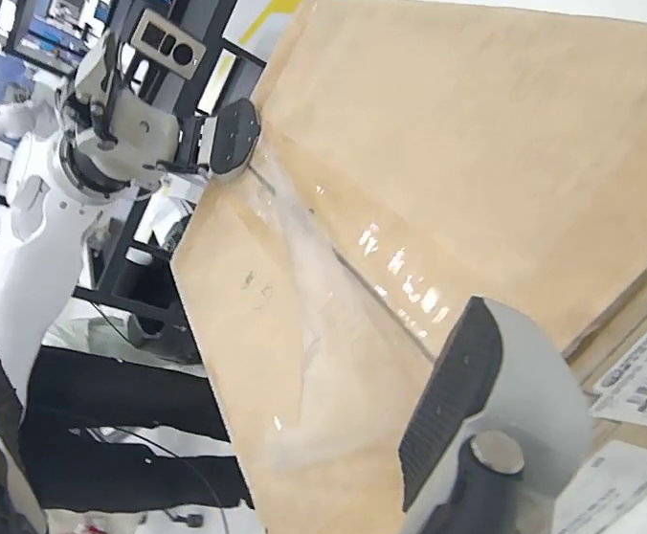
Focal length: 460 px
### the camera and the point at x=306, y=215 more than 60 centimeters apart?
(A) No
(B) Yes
(A)

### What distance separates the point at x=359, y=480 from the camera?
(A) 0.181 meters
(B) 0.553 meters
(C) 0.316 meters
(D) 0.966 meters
(A)

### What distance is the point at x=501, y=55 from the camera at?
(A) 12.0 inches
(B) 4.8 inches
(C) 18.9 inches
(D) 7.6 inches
(D)

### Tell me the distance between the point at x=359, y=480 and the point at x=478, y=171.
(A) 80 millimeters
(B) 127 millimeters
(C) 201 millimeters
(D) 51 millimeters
(B)

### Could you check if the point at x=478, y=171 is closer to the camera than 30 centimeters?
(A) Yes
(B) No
(A)

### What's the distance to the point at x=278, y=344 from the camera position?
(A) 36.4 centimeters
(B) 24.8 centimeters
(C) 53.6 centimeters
(B)

